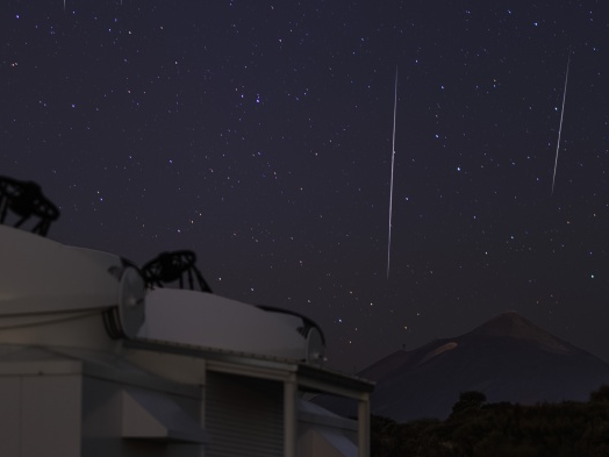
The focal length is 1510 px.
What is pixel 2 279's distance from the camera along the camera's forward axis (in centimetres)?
2087

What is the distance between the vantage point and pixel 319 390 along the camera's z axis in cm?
2436

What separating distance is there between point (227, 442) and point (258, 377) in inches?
67.6

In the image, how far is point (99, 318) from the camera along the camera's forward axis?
21714 mm

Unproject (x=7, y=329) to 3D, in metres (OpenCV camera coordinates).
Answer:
(-4.17, 1.42, 21.01)

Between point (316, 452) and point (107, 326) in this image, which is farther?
point (316, 452)

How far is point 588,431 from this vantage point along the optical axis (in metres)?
25.5

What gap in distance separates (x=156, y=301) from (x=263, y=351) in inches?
81.4

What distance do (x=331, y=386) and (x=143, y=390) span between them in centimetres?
419

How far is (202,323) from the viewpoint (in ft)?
85.4

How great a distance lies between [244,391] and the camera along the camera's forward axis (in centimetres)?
2507

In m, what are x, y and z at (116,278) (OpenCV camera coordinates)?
(-2.71, 0.72, 21.69)

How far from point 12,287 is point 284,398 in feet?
18.1

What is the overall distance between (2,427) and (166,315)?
6.66 metres

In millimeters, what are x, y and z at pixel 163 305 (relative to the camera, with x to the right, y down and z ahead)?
(-2440, 1327, 25986)

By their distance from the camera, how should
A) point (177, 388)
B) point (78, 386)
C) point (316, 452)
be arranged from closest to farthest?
point (78, 386) < point (177, 388) < point (316, 452)

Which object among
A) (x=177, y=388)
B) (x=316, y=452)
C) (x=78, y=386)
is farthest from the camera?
(x=316, y=452)

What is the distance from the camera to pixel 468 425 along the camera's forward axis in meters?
29.8

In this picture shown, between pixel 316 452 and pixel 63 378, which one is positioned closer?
pixel 63 378

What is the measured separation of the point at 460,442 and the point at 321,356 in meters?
3.65

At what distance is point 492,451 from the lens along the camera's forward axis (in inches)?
960

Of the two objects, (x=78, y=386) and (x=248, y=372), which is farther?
(x=248, y=372)

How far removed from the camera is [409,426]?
174 feet
